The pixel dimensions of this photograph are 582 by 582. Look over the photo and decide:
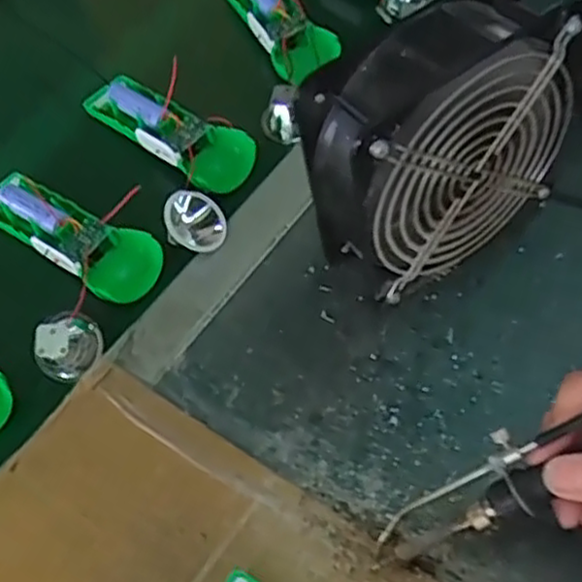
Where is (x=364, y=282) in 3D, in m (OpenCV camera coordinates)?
(0.044, -0.005, 0.442)

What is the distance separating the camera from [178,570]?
36.5 centimetres

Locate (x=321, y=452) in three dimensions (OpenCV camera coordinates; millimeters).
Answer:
(17, 89, 398)

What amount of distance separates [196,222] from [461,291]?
0.570ft

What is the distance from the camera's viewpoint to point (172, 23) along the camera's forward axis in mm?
852

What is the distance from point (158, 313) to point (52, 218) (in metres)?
0.09

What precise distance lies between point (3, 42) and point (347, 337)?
14.00 inches

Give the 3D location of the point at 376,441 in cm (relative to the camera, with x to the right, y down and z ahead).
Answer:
(4.7, 8.3, 39.8)

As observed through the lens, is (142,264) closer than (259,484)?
No

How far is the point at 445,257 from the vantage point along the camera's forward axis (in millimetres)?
438

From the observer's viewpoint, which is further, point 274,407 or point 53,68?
point 53,68

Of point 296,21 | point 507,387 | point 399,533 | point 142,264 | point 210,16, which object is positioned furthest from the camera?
point 210,16

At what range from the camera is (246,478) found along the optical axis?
0.39 meters

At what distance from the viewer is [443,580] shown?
349 millimetres

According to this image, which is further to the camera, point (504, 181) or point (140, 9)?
point (140, 9)

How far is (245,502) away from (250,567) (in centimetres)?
3.4

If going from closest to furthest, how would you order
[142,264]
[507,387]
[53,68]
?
[507,387] → [142,264] → [53,68]

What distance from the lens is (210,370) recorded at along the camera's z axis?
1.422 ft

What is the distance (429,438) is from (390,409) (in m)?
0.03

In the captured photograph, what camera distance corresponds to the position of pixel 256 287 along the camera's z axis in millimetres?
460

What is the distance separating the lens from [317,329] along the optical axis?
442 mm

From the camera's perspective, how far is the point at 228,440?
403mm

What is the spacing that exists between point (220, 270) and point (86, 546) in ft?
0.60
